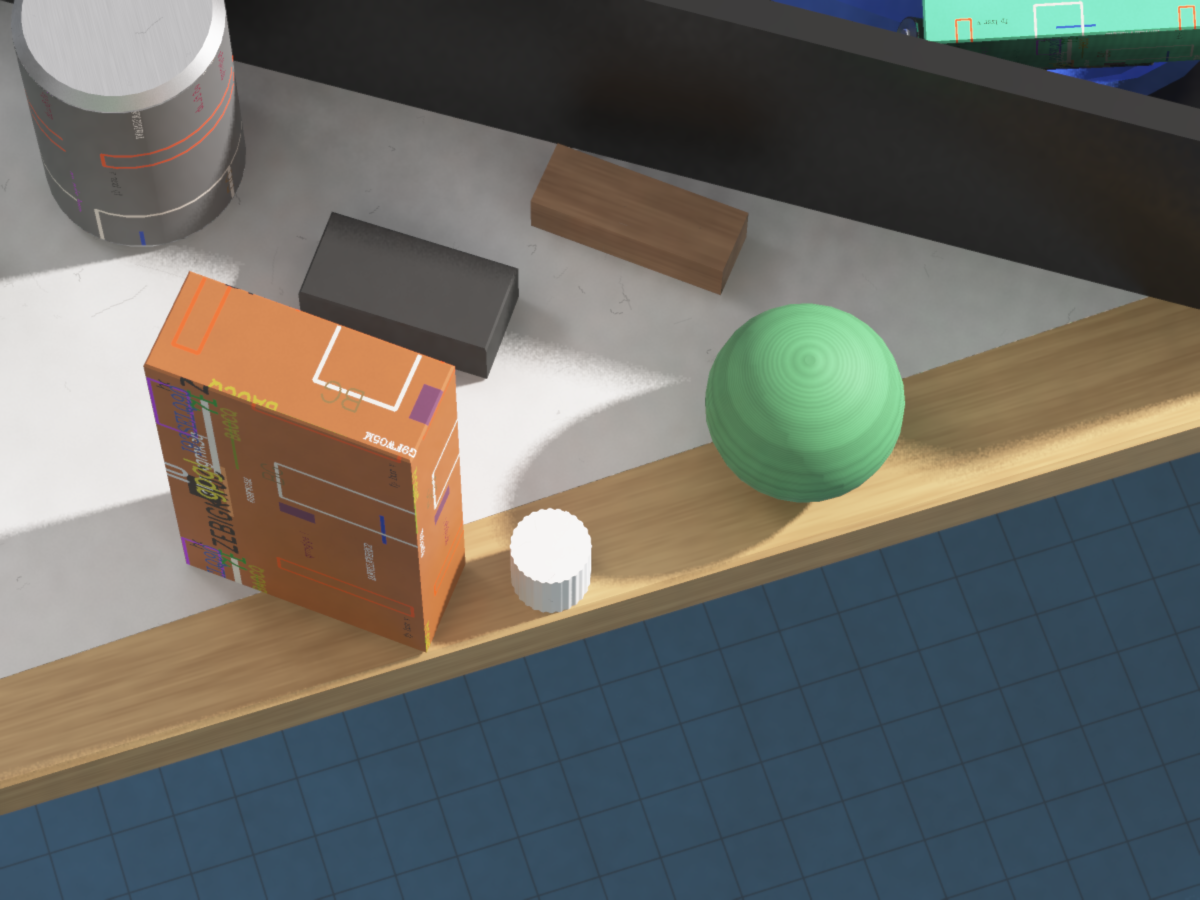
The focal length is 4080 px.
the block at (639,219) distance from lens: 1.5 m.
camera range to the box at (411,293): 1.5 m.
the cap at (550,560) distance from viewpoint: 1.4 m.
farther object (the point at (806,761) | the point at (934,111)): The point at (806,761).
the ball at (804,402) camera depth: 1.4 m.
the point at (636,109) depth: 1.5 m.
